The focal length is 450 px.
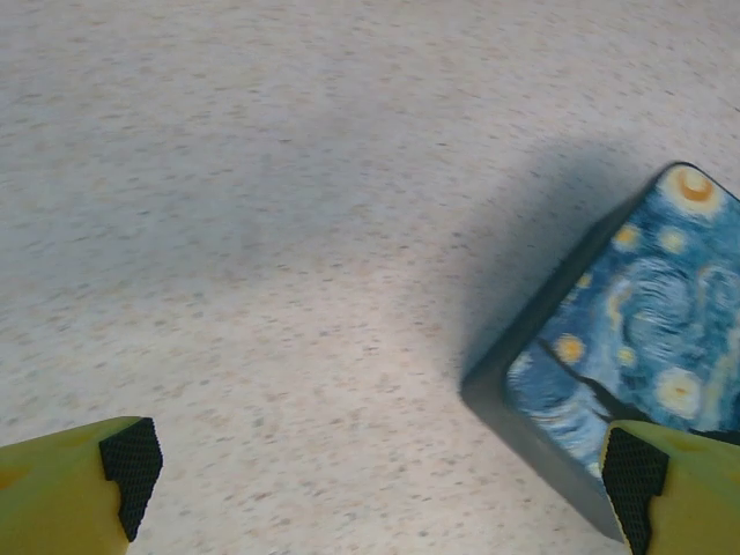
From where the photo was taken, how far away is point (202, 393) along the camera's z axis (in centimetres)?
25.8

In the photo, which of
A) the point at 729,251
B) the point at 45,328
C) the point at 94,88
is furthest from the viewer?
the point at 94,88

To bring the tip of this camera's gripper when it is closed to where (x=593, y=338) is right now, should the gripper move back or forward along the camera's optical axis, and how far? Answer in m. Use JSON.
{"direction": "forward", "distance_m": 0.117}

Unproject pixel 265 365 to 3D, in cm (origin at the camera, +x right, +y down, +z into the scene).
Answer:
(-6.2, 5.3, 26.6)

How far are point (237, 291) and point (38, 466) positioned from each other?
21.1 cm

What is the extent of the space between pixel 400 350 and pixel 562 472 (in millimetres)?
108

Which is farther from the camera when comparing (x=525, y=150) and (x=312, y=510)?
(x=525, y=150)

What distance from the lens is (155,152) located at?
299 mm

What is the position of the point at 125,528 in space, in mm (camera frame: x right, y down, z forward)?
(-46, 47, 83)

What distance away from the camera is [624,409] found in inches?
7.94

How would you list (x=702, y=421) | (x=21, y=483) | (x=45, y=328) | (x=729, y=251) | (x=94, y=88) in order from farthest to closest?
1. (x=94, y=88)
2. (x=45, y=328)
3. (x=729, y=251)
4. (x=702, y=421)
5. (x=21, y=483)

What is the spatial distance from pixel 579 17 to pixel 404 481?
38.6cm

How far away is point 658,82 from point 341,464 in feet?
1.24

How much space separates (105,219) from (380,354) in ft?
0.63

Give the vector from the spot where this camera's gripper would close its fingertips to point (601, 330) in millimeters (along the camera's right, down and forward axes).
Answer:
(108, -9, 118)

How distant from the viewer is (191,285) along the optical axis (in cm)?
27.5

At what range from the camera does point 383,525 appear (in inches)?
9.70

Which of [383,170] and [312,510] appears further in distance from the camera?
[383,170]

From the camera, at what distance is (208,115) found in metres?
0.31

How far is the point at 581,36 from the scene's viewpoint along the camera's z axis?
0.37 metres

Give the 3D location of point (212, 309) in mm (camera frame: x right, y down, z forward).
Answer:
(-95, 20, 272)

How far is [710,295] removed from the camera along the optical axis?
222 mm

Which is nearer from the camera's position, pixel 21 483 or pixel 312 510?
pixel 21 483

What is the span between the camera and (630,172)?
0.33 meters

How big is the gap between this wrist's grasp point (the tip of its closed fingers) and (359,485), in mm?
179

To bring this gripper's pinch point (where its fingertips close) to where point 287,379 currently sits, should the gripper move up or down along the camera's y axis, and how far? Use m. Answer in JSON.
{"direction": "down", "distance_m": 0.026}

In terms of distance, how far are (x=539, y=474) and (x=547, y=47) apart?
1.044ft
